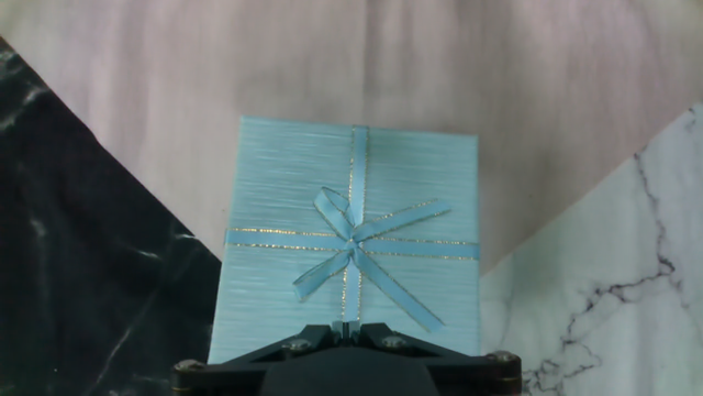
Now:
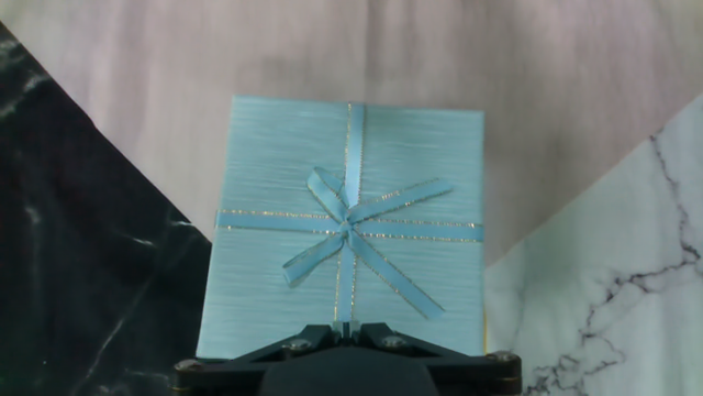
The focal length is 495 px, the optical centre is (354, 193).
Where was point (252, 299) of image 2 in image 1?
[261, 315]
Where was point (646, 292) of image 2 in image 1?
[623, 301]
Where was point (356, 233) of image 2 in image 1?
[361, 251]
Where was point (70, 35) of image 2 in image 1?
[72, 48]
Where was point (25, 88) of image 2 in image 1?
[25, 101]
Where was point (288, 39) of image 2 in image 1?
[289, 55]
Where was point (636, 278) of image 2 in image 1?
[615, 289]
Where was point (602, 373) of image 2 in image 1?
[580, 376]
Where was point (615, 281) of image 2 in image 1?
[596, 291]
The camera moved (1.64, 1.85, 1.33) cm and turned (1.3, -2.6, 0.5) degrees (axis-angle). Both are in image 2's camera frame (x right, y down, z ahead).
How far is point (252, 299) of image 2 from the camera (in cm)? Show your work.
In image 1: (261, 315)
Lens distortion: small
With the camera's turn undone = (261, 315) rotated by (-1.3, 2.6, -0.5) degrees = (285, 327)
Parallax in x = 285 - 252 = 33 px
Pixels from centre = 285 - 354 = -69 px
Depth = (focal length * move right - pixels from centre * move ahead) / parallax = (495 * 1.64 - (-69) * 1.33) / 33 = (811.8 - (-91.77)) / 33 = 903.57 / 33 = 27.4 cm
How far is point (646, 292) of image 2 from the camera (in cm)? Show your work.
In image 1: (623, 301)
Lens distortion: small
With the camera's turn undone = (623, 301) rotated by (-1.3, 2.6, -0.5) degrees = (655, 313)
Parallax in y = 313 - 292 = 21 px
Pixels from centre = 313 - 193 = 120 px
Depth = (focal length * move down - pixels from centre * move ahead) / parallax = (495 * 1.85 - 120 * 1.33) / 21 = (915.75 - 159.6) / 21 = 756.15 / 21 = 36.0 cm
